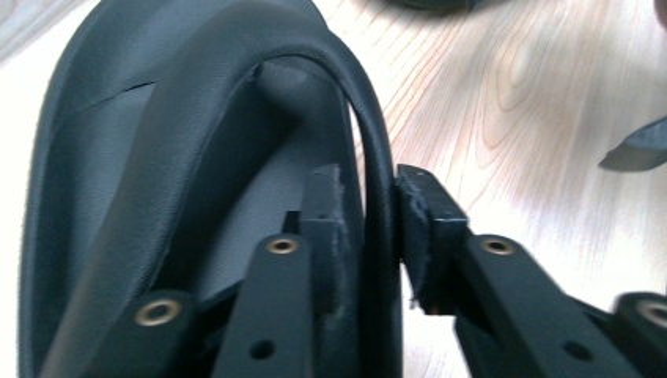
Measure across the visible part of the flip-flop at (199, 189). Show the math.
Real size ≈ 10.8 cm
Edge pixels: (30, 189), (392, 189)
Apparent size = 392 − 30 = 362 px
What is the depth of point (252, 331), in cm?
5.2
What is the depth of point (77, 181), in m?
0.110
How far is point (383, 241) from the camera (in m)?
0.093
